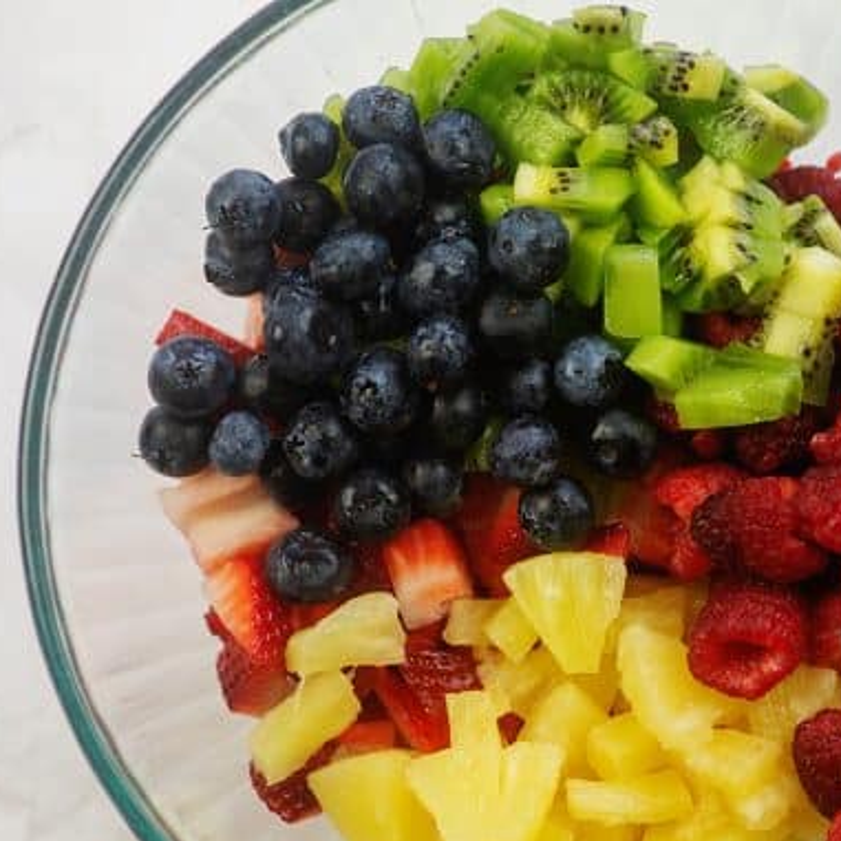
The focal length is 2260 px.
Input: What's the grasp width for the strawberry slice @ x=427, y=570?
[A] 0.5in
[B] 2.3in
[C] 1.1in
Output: A
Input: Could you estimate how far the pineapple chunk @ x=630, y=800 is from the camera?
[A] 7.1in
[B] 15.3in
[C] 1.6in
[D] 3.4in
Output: B
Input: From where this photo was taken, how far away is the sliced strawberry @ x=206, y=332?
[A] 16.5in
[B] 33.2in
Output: A
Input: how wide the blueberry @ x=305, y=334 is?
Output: 0.6in
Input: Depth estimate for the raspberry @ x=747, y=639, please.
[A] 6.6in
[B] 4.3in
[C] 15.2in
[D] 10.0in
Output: C
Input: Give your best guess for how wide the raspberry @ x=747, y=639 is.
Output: 0.8in
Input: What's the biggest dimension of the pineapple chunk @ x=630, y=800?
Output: 0.8in
